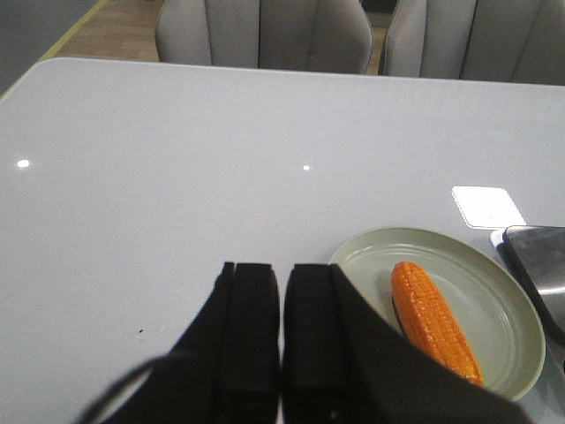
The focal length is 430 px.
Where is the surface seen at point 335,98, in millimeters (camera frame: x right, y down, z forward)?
(90, -163, 753)

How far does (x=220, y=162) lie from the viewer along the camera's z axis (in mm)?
587

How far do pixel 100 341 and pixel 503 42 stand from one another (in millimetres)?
1112

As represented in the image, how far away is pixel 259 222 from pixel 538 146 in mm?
473

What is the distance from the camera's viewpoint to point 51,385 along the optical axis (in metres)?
0.346

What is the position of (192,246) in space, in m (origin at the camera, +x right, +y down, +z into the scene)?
(-0.098, 0.058, 0.469)

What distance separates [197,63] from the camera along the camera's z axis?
1000mm

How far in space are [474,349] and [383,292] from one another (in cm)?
9.1

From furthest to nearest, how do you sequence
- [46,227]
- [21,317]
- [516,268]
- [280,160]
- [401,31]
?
[401,31] > [280,160] > [46,227] > [516,268] > [21,317]

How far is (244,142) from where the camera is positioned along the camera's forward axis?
62.8 cm

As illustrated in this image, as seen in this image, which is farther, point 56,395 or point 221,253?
point 221,253

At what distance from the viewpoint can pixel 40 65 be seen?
2.479ft

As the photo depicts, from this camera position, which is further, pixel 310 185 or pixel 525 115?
pixel 525 115

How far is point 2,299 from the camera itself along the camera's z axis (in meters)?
0.403

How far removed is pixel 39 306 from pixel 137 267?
91 millimetres

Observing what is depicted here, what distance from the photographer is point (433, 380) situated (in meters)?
0.067

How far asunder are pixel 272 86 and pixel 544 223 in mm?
471

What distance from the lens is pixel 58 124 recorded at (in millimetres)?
628

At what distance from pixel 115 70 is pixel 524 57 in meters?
0.944

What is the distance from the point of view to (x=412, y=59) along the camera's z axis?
1067 millimetres

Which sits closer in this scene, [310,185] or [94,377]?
[94,377]

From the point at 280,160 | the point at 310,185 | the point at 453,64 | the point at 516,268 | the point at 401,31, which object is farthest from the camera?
the point at 453,64

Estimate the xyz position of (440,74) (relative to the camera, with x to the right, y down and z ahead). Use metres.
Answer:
(0.407, -0.304, 1.126)
